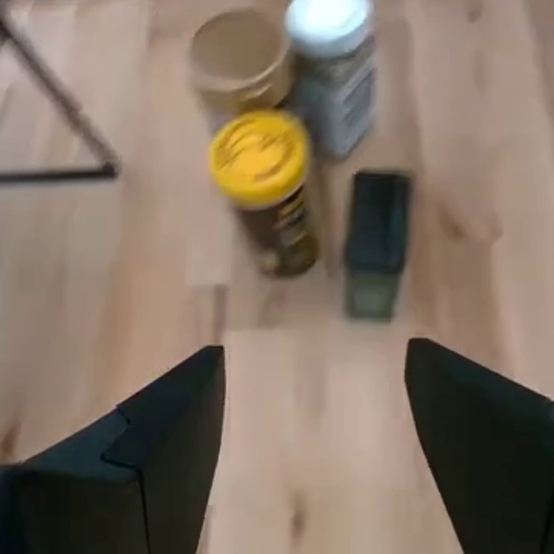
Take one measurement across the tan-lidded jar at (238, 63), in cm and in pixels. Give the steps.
True span ≈ 5.4 cm
Edges: (193, 81), (288, 45)
Span in the image = √((288 - 193)² + (81 - 45)²) = 102 px
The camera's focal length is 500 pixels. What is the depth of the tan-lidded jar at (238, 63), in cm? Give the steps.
Distance from the camera = focal length · true span / span in the image = 500 · 5.4 / 102 = 26.5 cm
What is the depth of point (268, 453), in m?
0.29
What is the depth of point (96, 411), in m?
0.32
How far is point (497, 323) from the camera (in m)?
0.30
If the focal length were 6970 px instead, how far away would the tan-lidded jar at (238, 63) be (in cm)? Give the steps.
Distance from the camera = focal length · true span / span in the image = 6970 · 5.4 / 102 = 369.0 cm
